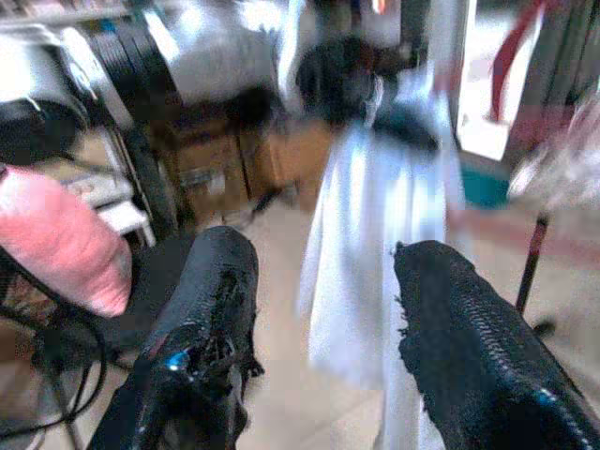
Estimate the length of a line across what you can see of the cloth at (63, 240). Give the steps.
True size ≈ 17.2 cm
Endpoints: (36, 275), (89, 209)
Size in pixels = √((89 - 36)² + (275 - 209)²) = 85 px
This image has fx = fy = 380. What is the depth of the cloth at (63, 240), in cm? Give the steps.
Distance from the camera = focal length · true size / size in pixels = 380 · 17.2 / 85 = 76.9 cm
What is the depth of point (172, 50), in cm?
23.0
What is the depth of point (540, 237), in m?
0.797
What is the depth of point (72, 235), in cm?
79.5
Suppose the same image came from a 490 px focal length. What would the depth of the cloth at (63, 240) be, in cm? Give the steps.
Distance from the camera = focal length · true size / size in pixels = 490 · 17.2 / 85 = 99.2 cm
